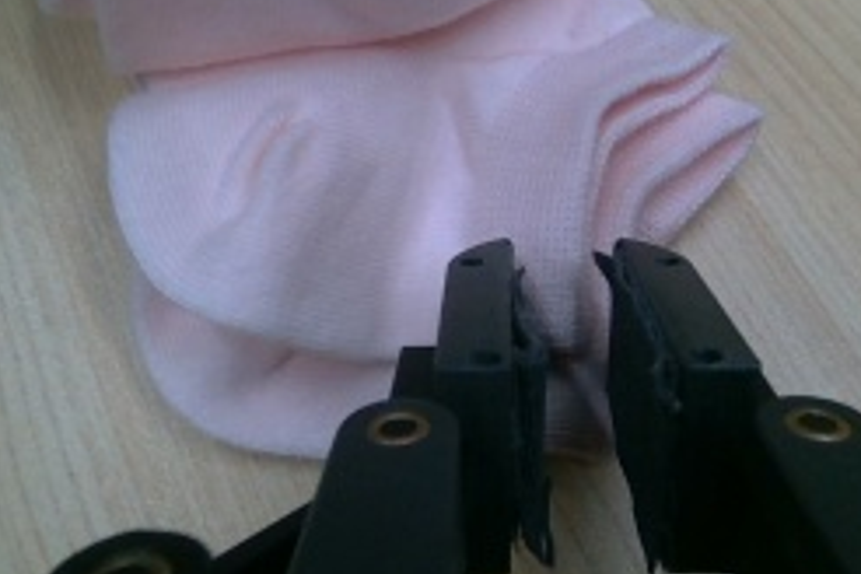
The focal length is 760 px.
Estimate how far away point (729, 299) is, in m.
0.122
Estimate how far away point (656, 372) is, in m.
0.073
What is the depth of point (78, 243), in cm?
11.8
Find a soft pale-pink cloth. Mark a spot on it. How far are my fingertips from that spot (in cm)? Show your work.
Where the fingertips would meet: at (559, 296), depth ≈ 11.2 cm
Soft pale-pink cloth: at (435, 103), depth ≈ 10.6 cm
Ahead = object depth - fingertip depth = 10.6 - 11.2 = -0.6 cm
Right of the fingertips ≈ -1.8 cm
Down from the fingertips ≈ -2.7 cm
Total distance = √(ahead² + right² + down²) = √((-0.6)² + (-1.8)² + (-2.7)²) = 3.3 cm
